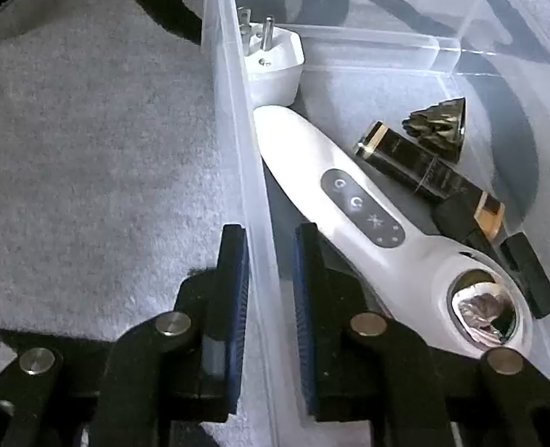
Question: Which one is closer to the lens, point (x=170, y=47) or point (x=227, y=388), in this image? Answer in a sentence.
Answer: It looks like point (x=227, y=388) is nearer.

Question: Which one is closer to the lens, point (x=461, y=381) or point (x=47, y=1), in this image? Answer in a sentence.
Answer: It looks like point (x=461, y=381) is nearer.

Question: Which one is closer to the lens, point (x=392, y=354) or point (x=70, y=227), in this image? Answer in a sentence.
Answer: It looks like point (x=392, y=354) is nearer.

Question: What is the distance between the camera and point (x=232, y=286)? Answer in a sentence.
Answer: The depth is 3.7 in.

